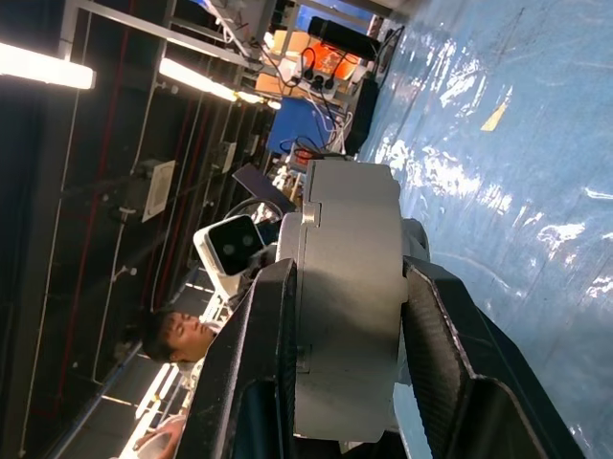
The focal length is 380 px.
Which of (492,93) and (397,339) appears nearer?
(397,339)

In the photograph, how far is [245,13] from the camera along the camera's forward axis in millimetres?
1023

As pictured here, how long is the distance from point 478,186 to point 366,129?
71.3 cm

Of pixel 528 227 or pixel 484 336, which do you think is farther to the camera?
pixel 528 227

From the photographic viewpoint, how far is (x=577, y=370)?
0.589 ft

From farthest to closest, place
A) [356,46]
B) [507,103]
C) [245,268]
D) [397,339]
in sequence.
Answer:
[356,46] > [507,103] > [245,268] > [397,339]

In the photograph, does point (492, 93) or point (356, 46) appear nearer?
point (492, 93)

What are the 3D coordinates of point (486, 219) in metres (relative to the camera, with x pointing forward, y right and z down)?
(0.304, 0.147, -0.012)

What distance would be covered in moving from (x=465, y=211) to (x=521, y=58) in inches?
5.61

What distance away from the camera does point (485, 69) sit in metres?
0.39

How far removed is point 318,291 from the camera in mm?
87

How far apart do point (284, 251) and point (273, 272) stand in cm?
2.0

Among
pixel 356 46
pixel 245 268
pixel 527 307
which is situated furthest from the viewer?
pixel 356 46

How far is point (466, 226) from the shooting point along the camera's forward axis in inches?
13.01

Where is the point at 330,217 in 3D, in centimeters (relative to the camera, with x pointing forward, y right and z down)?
(9.6, 0.7, -0.4)

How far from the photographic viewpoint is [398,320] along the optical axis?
85mm

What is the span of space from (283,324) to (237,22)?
110.6cm

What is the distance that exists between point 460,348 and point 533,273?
20.2cm

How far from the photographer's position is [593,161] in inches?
8.30

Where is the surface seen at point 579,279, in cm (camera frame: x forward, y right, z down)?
(19.4, 14.2, 2.3)

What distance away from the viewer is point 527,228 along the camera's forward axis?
9.83 inches

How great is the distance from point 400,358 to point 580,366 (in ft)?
0.46

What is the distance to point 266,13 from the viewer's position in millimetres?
1120
